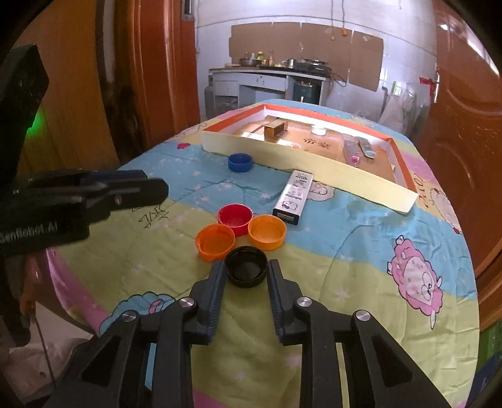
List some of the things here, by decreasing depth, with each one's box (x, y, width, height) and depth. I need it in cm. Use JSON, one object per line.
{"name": "metal cooking pot", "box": [282, 59, 14, 10], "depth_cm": 159.1}
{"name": "metal cooking pot", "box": [239, 58, 25, 9], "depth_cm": 150.3}
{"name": "gas stove", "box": [292, 59, 40, 19], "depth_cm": 120.5}
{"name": "white plastic bag", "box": [378, 95, 26, 38], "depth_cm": 99.1}
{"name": "white bottle cap", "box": [311, 125, 15, 11], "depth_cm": 33.2}
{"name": "small brown box", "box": [264, 119, 24, 21], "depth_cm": 29.9}
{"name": "blue bottle cap", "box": [228, 153, 25, 20], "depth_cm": 24.4}
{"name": "white rectangular box", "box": [272, 170, 41, 55], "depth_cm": 17.1}
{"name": "orange bottle cap", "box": [248, 215, 38, 35], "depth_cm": 15.7}
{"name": "orange bottle cap", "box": [195, 224, 40, 38], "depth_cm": 14.9}

